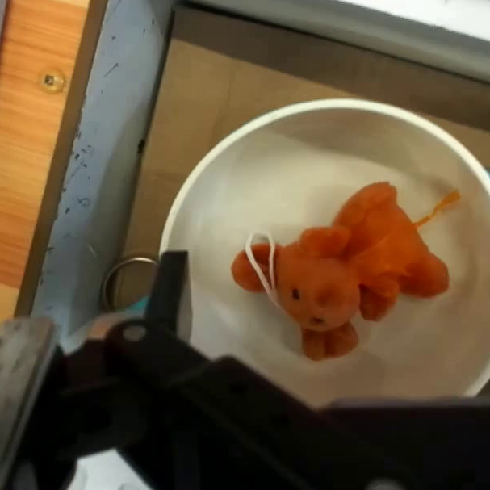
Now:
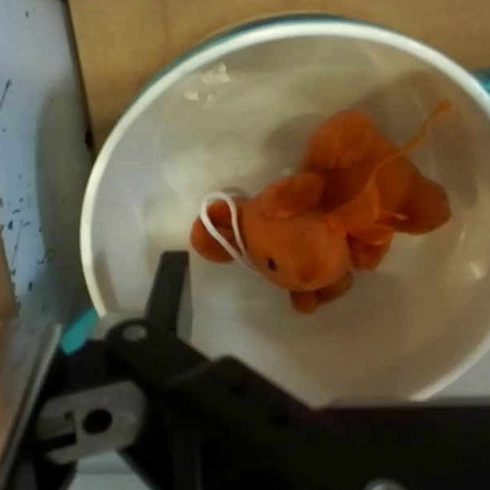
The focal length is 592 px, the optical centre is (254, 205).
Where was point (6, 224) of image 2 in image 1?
[75, 154]
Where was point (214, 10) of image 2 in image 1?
[271, 83]
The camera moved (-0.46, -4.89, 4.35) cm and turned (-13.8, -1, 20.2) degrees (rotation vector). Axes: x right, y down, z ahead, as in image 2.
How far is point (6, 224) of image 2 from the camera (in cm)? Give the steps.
Same point in image 1: (75, 154)
Lens distortion: small
With the camera's turn undone = (75, 154) rotated by (13.8, 1, -20.2) degrees = (47, 75)
Disparity in y = 75 - 224 = -149 px
Pixels from centre = 75 - 205 = -130 px
Depth = (focal length * move down - pixels from centre * move ahead) / disparity = (592 * (-4.89) - (-130) * 4.35) / (-149) = (-2894.88 - (-565.5)) / (-149) = -2329.38 / (-149) = 15.6 cm
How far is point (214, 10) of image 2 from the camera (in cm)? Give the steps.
Same point in image 1: (271, 83)
Lens distortion: small
With the camera's turn undone = (271, 83) rotated by (13.8, 1, -20.2) degrees = (210, -74)
Disparity in y = -74 - 10 = -84 px
Pixels from centre = -74 - 205 = -279 px
Depth = (focal length * move down - pixels from centre * move ahead) / disparity = (592 * (-4.89) - (-279) * 4.35) / (-84) = (-2894.88 - (-1213.65)) / (-84) = -1681.23 / (-84) = 20.0 cm
